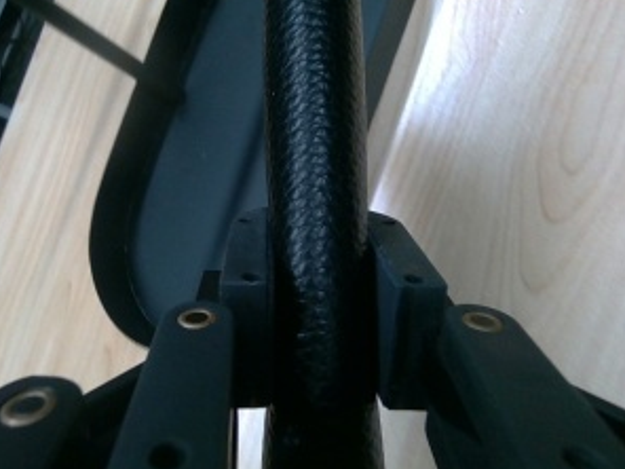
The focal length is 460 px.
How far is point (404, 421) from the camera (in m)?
0.202
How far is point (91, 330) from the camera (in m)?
0.316
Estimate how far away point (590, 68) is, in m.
0.192
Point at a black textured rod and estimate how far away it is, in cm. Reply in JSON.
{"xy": [322, 432], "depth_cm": 8.1}
